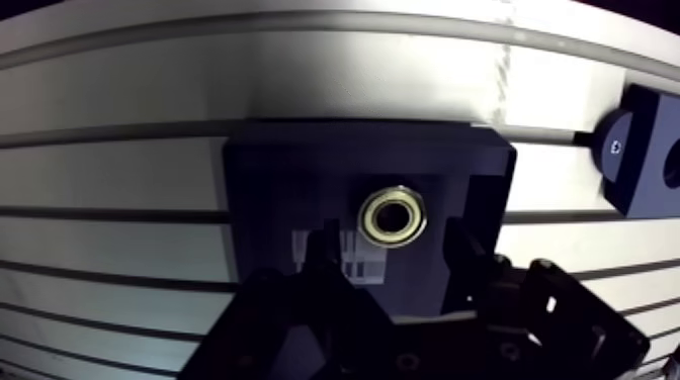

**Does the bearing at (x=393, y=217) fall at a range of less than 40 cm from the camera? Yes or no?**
yes

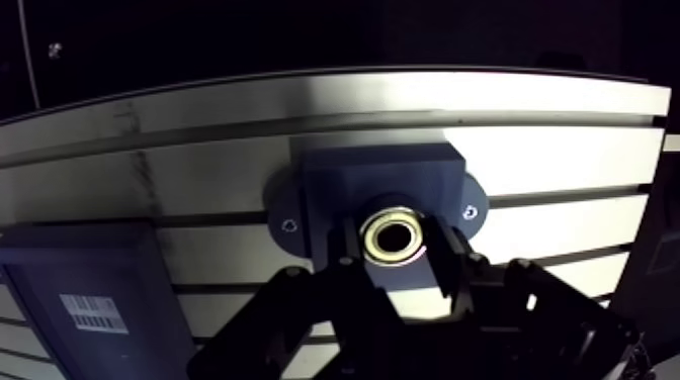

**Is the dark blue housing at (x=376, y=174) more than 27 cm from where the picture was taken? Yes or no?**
no

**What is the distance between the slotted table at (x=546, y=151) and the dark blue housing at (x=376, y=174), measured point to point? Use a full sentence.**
Measured point to point, the slotted table at (x=546, y=151) and the dark blue housing at (x=376, y=174) are 10.6 cm apart.

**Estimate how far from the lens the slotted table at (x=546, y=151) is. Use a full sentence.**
From the lens, the slotted table at (x=546, y=151) is about 19.4 cm away.

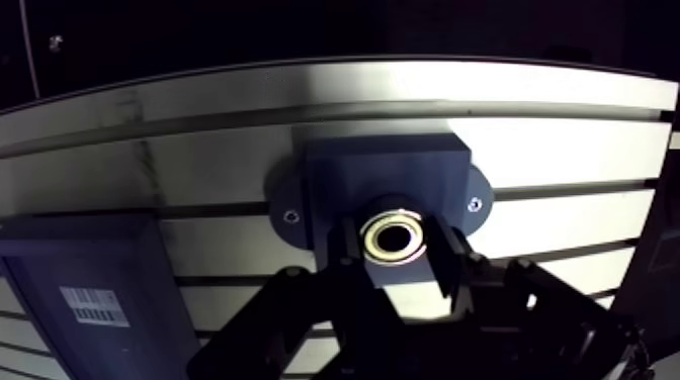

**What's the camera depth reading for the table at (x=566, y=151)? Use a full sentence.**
From the look of it, the table at (x=566, y=151) is 19.2 cm from the camera.

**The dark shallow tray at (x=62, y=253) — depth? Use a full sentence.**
From where the picture was taken, the dark shallow tray at (x=62, y=253) is about 18.6 cm away.

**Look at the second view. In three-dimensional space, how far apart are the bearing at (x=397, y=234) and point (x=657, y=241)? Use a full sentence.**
The vector from the bearing at (x=397, y=234) to point (x=657, y=241) has a length of 24.3 cm.

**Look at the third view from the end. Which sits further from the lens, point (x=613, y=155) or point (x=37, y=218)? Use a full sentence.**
Between point (x=37, y=218) and point (x=613, y=155), the object deeper in the scene is point (x=37, y=218).

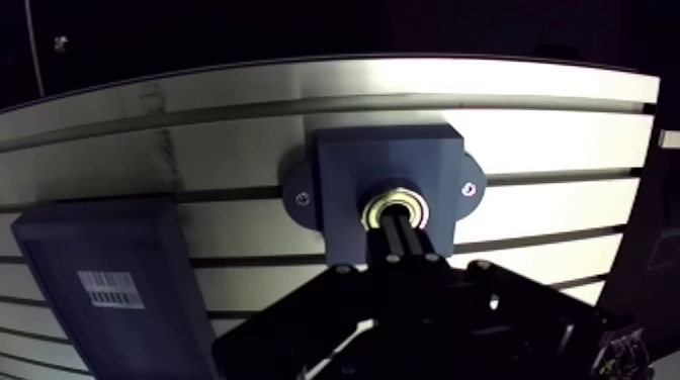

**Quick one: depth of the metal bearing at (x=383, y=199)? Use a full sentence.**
The photo places the metal bearing at (x=383, y=199) at a depth of 19.2 cm.

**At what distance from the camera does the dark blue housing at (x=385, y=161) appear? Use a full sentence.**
The camera's distance to the dark blue housing at (x=385, y=161) comes out to 19.2 cm.

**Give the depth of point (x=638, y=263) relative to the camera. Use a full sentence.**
Seen from the camera, point (x=638, y=263) lies at a depth of 26.4 cm.

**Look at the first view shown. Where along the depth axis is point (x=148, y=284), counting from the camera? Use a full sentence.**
From where the picture was taken, point (x=148, y=284) is about 23.0 cm away.

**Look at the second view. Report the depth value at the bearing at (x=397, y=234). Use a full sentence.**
The range from the camera to the bearing at (x=397, y=234) is 18.1 cm.

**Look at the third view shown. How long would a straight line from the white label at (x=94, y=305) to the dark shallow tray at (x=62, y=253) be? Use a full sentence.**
The white label at (x=94, y=305) and the dark shallow tray at (x=62, y=253) sit about 6.8 cm from each other.

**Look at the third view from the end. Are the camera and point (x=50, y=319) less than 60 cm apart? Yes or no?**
yes

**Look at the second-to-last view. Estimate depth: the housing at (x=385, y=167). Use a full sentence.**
The distance between the lens and the housing at (x=385, y=167) is 17.0 cm.

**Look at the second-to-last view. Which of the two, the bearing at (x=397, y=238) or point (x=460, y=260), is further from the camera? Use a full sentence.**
For the bearing at (x=397, y=238) versus point (x=460, y=260), the deeper object is the bearing at (x=397, y=238).

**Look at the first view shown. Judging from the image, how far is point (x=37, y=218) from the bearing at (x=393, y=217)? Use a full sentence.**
A straight line from point (x=37, y=218) to the bearing at (x=393, y=217) would be 22.6 cm long.

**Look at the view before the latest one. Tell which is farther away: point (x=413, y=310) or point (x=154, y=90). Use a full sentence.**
Between point (x=413, y=310) and point (x=154, y=90), the one lying at greater depth is point (x=413, y=310).

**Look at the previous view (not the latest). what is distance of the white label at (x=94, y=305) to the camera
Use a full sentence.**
The distance from the camera to the white label at (x=94, y=305) is 23.4 cm.

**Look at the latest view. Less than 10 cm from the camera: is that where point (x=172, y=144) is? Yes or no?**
no

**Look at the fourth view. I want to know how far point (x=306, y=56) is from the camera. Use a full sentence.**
Point (x=306, y=56) appears at a camera distance of 19.4 cm.

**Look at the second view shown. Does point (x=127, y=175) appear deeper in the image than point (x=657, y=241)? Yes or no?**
no

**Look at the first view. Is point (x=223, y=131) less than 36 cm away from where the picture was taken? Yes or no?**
yes

